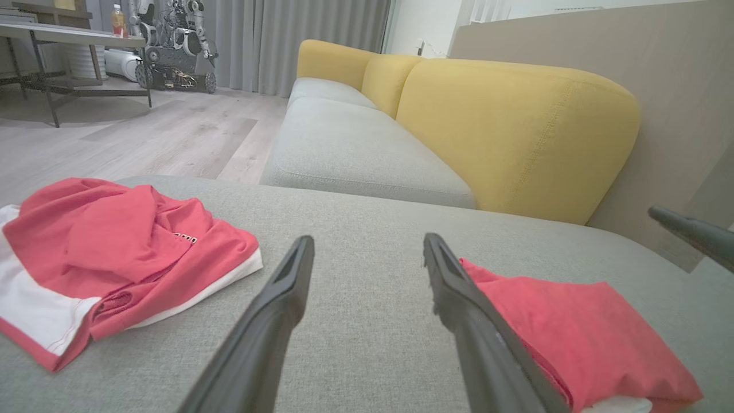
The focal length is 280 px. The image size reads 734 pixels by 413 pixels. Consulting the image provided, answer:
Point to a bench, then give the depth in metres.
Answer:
(75, 37), 1.275 metres

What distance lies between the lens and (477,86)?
888 mm

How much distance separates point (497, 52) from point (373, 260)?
1.41 metres

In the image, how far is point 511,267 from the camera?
36.7 cm

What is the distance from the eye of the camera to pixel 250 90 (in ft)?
10.89

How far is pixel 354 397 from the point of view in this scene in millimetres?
198

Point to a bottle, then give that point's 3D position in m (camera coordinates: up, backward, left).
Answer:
(117, 20), at (1.179, -1.562, 1.477)

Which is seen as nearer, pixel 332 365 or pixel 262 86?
pixel 332 365

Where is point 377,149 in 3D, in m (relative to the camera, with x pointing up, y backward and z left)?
(0.198, -0.801, -0.029)

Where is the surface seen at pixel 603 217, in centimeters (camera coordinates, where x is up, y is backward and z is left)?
(0.5, -77.1, -66.8)

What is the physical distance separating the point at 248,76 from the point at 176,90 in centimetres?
87.0

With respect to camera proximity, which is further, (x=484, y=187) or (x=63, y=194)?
(x=484, y=187)

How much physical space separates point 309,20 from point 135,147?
8.558 ft

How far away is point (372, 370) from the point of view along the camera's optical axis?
0.22m

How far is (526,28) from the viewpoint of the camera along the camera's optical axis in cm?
112.0

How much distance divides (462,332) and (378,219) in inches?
13.56

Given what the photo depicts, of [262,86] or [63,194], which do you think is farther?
[262,86]

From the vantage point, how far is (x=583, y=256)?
0.45 metres

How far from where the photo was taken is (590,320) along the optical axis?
9.60 inches
